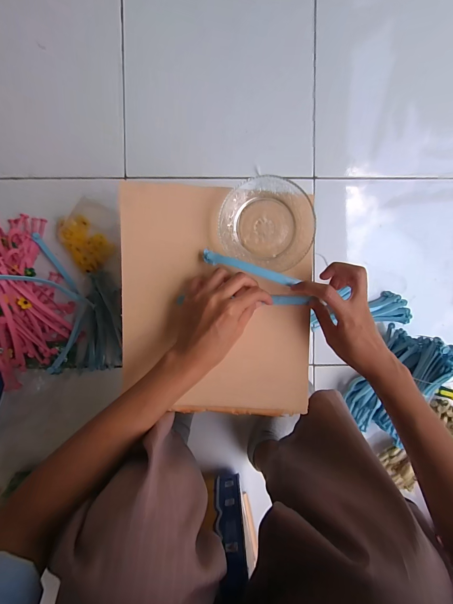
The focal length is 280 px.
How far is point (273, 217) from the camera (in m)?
0.34
